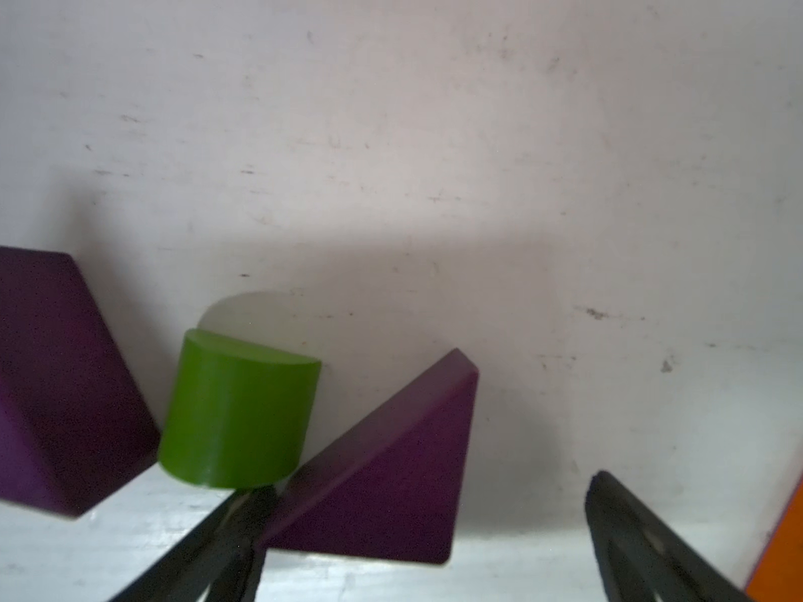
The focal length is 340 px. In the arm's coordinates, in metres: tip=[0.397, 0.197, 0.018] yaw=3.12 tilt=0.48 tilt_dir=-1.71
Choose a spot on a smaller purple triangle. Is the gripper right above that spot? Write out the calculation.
Smaller purple triangle: at (397, 469)
Where the gripper would land: (433, 491)
Offset right in the image ~ -0.009 m
Offset up in the image ~ 0.016 m
Image right, in the arm's axes = (cos(yaw), sin(yaw)) = (cos(3.12), sin(3.12)) = (-1.000, 0.022)
Image up, in the arm's axes = (-sin(yaw), cos(yaw)) = (-0.022, -1.000)
Move = offset right * image right + offset up * image up = -0.009 * (-1.000, 0.022) + 0.016 * (-0.022, -1.000) = (0.009, -0.016) m
Target = tip + move = (0.397, 0.197) + (0.009, -0.016) = (0.406, 0.181) m
Distance to move = sqrt(0.009**2 + (-0.016)**2) = 0.018 m
Lined up (within 0.02 m)? 0.018 < 0.02, so yes
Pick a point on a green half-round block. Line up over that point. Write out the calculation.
Green half-round block: at (236, 412)
Where the gripper would land: (433, 491)
Offset right in the image ~ -0.048 m
Offset up in the image ~ 0.025 m
Image right, in the arm's axes = (cos(yaw), sin(yaw)) = (cos(3.12), sin(3.12)) = (-1.000, 0.022)
Image up, in the arm's axes = (-sin(yaw), cos(yaw)) = (-0.022, -1.000)
Move = offset right * image right + offset up * image up = -0.048 * (-1.000, 0.022) + 0.025 * (-0.022, -1.000) = (0.047, -0.026) m
Target = tip + move = (0.397, 0.197) + (0.047, -0.026) = (0.444, 0.171) m
Distance to move = sqrt(0.047**2 + (-0.026)**2) = 0.054 m
Lined up before the move (within 0.02 m)? 0.054 >= 0.02, so no
